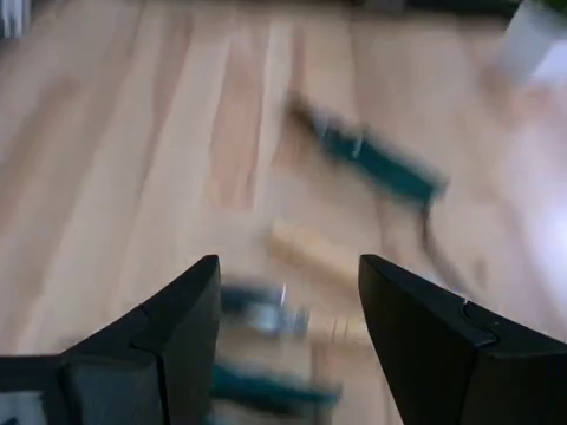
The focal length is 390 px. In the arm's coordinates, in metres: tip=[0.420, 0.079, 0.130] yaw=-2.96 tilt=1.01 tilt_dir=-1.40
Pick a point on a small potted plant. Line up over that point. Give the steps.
Small potted plant: pixel (561, 30)
Where the gripper would land: (275, 387)
Offset right in the image ~ 0.277 m
Offset up in the image ~ 0.307 m
Image right, in the arm's axes = (cos(yaw), sin(yaw)) = (cos(-2.96), sin(-2.96)) = (-0.984, -0.181)
Image up, in the arm's axes = (-sin(yaw), cos(yaw)) = (0.181, -0.984)
Move = offset right * image right + offset up * image up = 0.277 * (-0.984, -0.181) + 0.307 * (0.181, -0.984) = (-0.217, -0.352) m
Goal = tip + move = (0.420, 0.079) + (-0.217, -0.352) = (0.203, -0.273) m
Distance to move = sqrt((-0.217)**2 + (-0.352)**2) = 0.414 m
Lined up already (within 0.02 m)? 0.414 >= 0.02, so no
